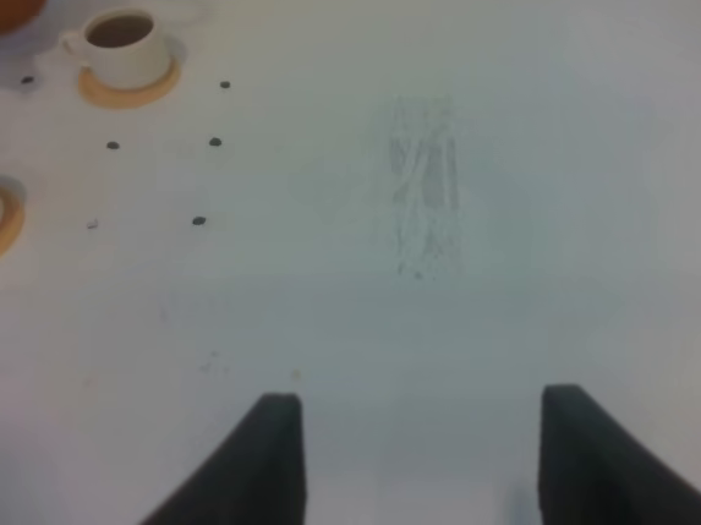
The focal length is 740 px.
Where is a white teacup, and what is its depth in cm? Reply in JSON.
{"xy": [120, 44], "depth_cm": 53.9}
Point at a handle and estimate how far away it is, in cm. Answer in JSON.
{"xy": [71, 38], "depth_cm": 53.2}
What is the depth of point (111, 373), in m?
0.396
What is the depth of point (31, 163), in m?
0.500
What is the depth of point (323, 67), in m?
0.560
